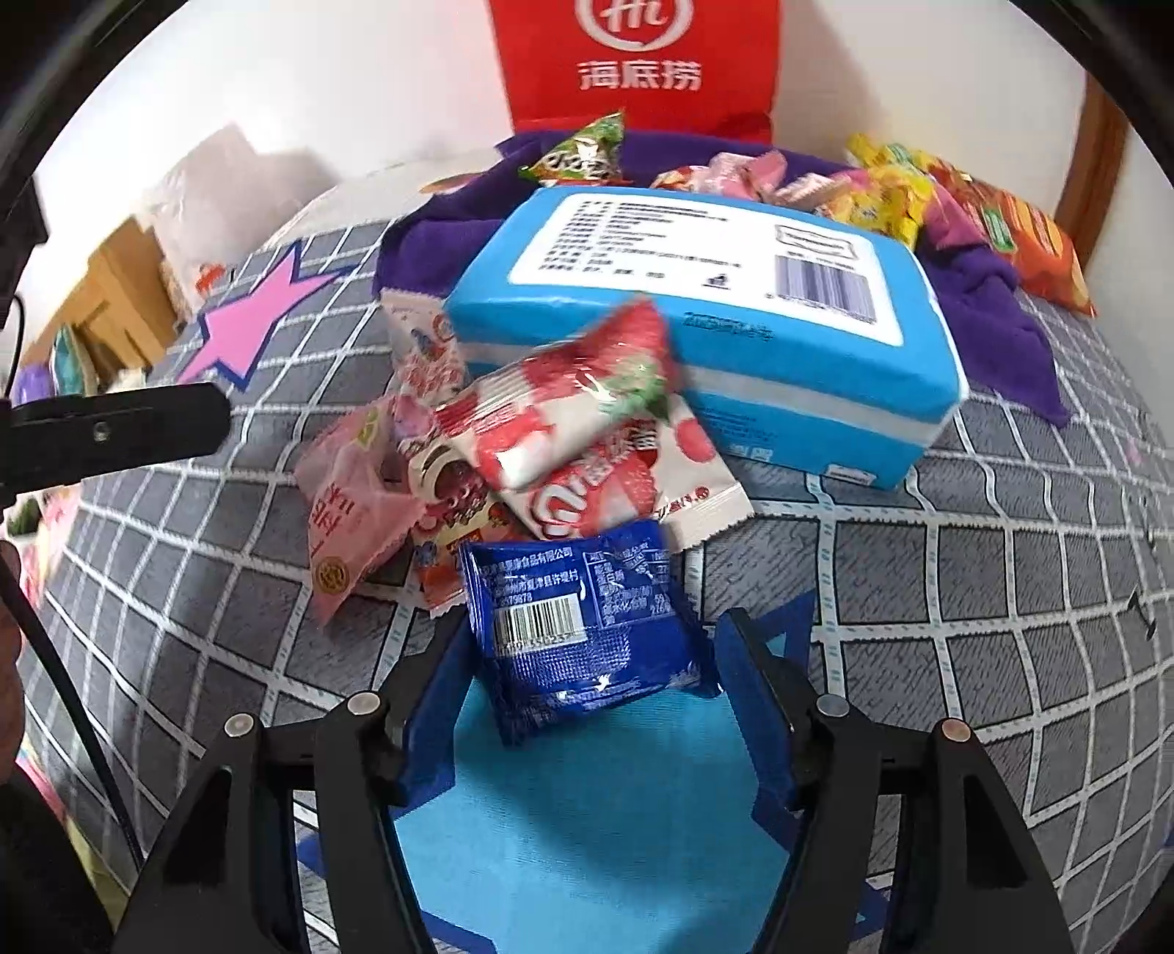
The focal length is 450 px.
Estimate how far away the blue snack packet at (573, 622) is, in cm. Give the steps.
Real size ~ 5.2 cm
Opposite edges: (478, 646), (684, 596)
Apparent size = sqrt((684 - 478)**2 + (646 - 596)**2) = 212 px
Distance from the camera = focal length * real size / apparent size = 450 * 5.2 / 212 = 11.0 cm
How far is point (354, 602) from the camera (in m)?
0.127
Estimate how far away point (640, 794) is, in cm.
9.6
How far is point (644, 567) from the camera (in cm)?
11.1
